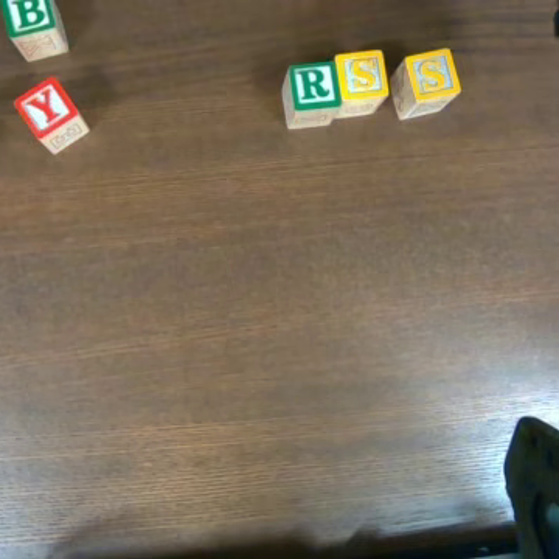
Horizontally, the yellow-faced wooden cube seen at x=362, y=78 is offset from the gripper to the right.
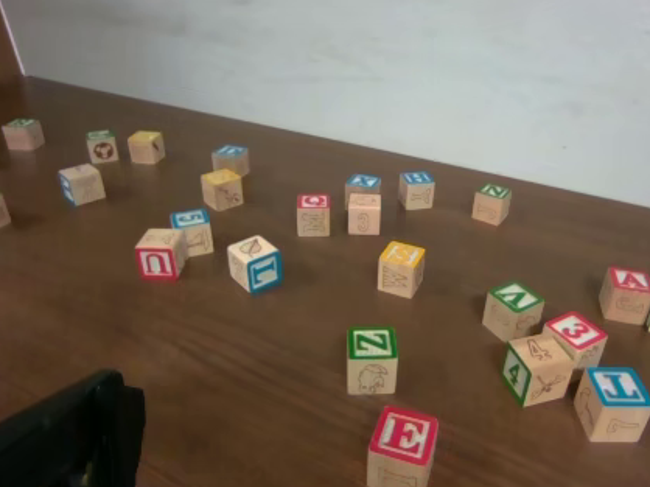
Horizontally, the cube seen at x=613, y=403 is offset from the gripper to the right.
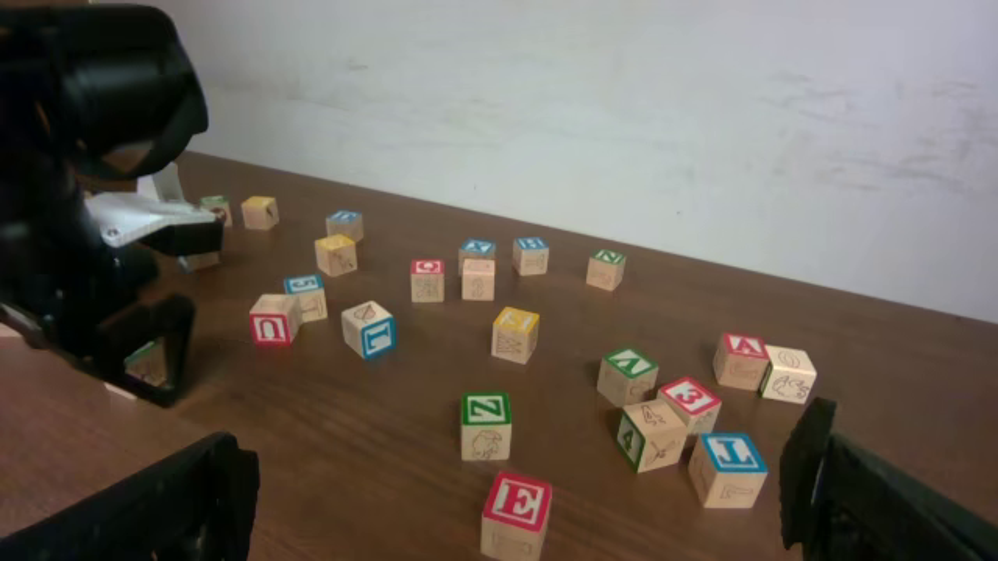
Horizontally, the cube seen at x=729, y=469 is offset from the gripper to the right.
